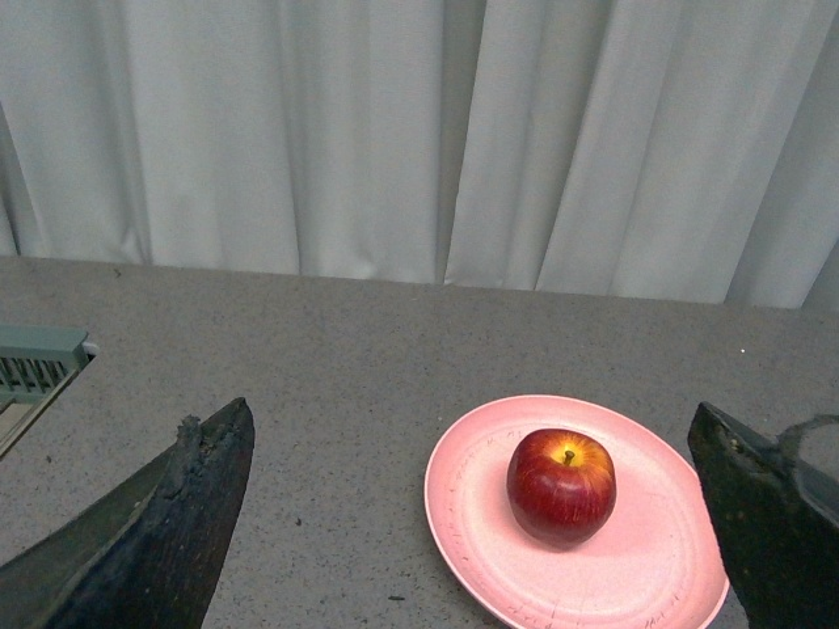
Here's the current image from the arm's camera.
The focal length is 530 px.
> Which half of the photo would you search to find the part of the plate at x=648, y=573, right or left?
right
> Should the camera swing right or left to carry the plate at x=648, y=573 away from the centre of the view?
left
